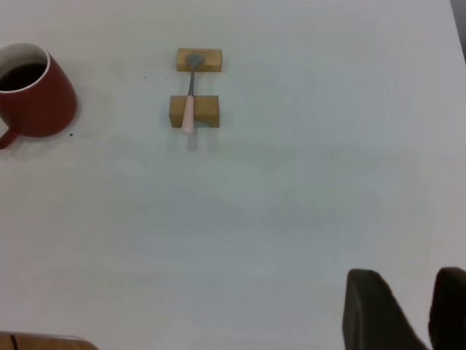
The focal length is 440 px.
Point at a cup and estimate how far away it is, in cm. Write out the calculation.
Location: (33, 98)
Edges: (38, 47), (38, 137)
Size in the image = 137 - 47 = 90 px
Physical size ~ 10.7 cm
Distance = focal length * physical size / size in the image = 440 * 10.7 / 90 = 52.3 cm
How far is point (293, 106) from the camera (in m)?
0.590
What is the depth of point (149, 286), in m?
0.469
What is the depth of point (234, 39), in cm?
64.8
